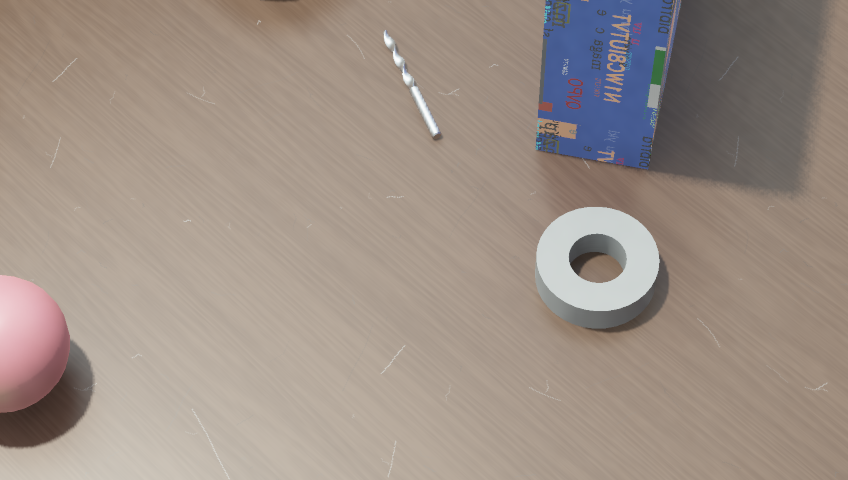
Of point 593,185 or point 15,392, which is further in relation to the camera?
point 593,185

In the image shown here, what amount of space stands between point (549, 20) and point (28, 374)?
1.083ft

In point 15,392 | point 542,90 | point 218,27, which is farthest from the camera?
point 218,27

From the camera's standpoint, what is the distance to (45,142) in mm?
1219

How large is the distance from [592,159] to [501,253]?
0.272 ft

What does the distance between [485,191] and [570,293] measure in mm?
93

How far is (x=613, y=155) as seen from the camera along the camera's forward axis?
3.940ft

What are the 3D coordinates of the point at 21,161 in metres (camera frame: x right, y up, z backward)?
(-0.233, 0.045, -1.212)

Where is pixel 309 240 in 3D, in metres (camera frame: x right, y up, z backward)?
(-0.065, 0.000, -1.181)

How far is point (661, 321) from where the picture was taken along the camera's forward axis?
3.779 ft

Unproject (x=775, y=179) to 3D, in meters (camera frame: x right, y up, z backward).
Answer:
(0.202, 0.035, -1.202)

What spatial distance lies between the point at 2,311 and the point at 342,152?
0.236 metres

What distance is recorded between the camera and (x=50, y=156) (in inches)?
47.77

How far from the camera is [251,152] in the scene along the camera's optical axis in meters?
1.214

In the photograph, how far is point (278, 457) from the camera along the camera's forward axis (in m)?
1.109

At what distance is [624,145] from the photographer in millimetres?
1190

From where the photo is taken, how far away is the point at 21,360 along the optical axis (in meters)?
1.074

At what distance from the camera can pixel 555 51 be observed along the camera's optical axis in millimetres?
1132

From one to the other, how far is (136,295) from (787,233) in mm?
368

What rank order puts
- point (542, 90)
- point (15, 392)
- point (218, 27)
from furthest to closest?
point (218, 27) → point (542, 90) → point (15, 392)

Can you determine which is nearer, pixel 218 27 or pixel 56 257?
pixel 56 257

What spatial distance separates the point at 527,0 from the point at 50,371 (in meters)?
0.382
